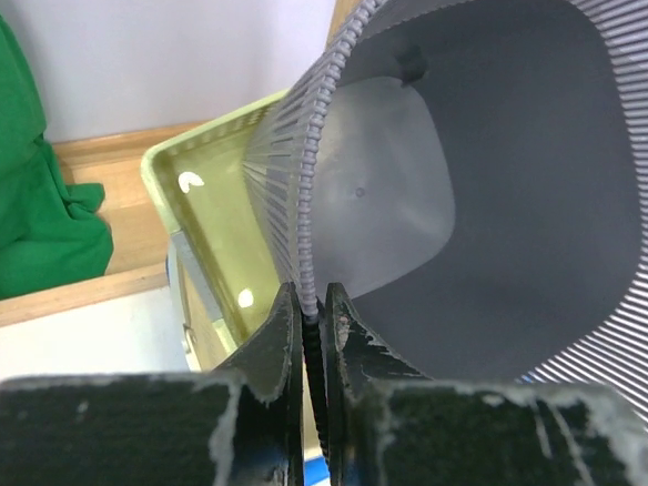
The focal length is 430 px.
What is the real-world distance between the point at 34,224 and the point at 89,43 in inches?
10.04

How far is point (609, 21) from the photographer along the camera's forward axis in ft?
0.72

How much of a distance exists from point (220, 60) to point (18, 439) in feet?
2.08

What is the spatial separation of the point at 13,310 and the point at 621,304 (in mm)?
623

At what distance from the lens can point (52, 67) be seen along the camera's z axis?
0.52 m

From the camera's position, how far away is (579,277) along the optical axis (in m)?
0.28

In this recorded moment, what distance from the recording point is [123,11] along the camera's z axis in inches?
19.14

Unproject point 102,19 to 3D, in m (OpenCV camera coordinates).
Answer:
(-0.254, -0.257, 0.486)

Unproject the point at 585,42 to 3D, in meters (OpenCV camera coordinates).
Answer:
(0.145, -0.111, 0.235)

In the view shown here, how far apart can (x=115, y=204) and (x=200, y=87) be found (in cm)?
21.6

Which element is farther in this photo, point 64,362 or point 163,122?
point 163,122

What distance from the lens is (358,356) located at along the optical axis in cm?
8.5

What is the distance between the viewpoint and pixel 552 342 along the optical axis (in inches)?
10.76

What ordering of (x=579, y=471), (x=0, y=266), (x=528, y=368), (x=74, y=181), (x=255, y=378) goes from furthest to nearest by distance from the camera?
1. (x=74, y=181)
2. (x=0, y=266)
3. (x=528, y=368)
4. (x=255, y=378)
5. (x=579, y=471)

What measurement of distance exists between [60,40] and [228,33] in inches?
7.69

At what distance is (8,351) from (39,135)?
28.6 centimetres

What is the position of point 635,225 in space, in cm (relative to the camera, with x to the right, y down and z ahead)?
(19.1, -1.1, 26.2)

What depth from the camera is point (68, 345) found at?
1.845 feet

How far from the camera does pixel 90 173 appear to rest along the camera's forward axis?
25.82 inches

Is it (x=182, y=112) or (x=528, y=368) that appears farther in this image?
(x=182, y=112)

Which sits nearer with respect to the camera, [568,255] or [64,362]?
[568,255]

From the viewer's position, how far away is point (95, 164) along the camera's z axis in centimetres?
66.0

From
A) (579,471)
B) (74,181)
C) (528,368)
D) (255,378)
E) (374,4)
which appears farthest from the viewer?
(74,181)
